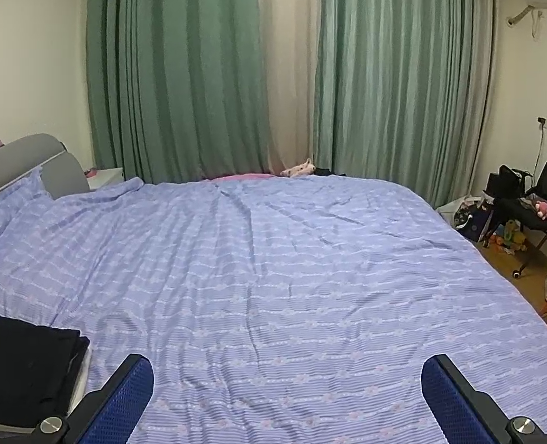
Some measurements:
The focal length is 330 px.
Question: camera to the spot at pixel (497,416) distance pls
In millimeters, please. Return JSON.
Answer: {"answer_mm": 63}

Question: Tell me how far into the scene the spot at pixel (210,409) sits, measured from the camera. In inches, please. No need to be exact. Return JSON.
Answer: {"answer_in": 20}

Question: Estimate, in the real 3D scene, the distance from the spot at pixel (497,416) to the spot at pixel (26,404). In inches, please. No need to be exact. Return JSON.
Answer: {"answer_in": 27}

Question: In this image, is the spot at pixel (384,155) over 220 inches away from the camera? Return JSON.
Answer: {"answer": false}

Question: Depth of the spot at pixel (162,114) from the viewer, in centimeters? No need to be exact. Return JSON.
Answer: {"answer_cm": 228}

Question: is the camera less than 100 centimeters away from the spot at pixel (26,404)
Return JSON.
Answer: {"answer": true}

